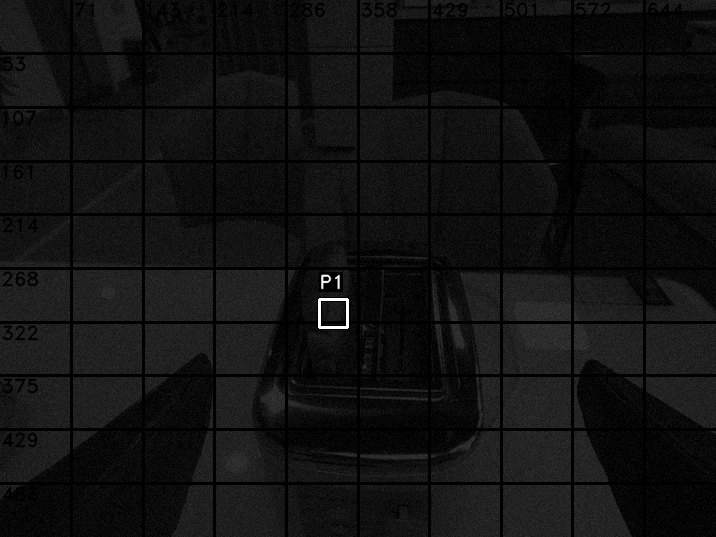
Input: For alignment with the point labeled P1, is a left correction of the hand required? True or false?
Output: true
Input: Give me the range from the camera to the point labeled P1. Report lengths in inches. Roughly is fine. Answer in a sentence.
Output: From the lens, the point labeled P1 is about 13 inches away.
